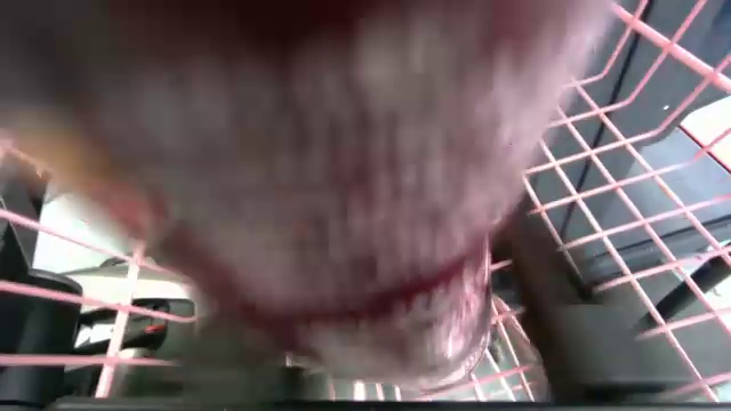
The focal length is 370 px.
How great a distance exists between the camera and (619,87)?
1.059ft

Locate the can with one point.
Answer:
[331, 171]
